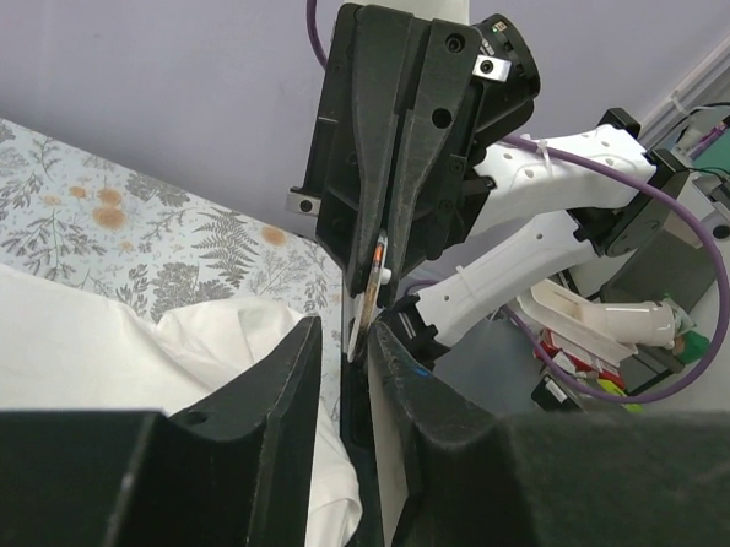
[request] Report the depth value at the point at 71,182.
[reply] 24.5 inches.
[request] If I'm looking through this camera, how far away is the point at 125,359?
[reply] 19.7 inches.
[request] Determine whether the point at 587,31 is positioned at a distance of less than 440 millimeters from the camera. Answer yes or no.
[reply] No.
